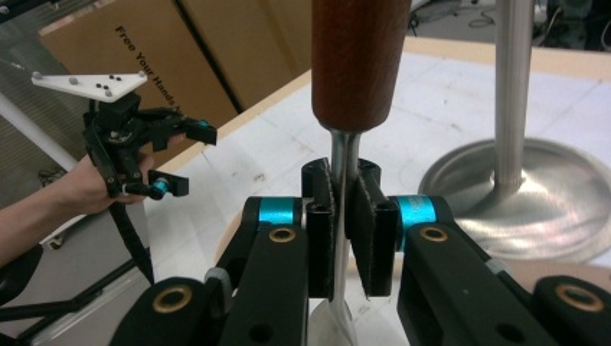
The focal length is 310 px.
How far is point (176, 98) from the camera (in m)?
1.809
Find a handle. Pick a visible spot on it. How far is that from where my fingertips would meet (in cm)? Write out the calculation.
Where the fingertips would meet: pixel (330, 190), depth ≈ 11.2 cm
Handle: pixel (359, 26), depth ≈ 6.7 cm
Ahead = object depth - fingertip depth = 6.7 - 11.2 = -4.5 cm
Right of the fingertips ≈ 0.3 cm
Down from the fingertips ≈ -3.8 cm
Distance = sqrt(ahead^2 + right^2 + down^2) = sqrt((-4.5)^2 + 0.3^2 + (-3.8)^2) = 5.9 cm
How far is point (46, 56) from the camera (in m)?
2.066
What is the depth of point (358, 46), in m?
0.070
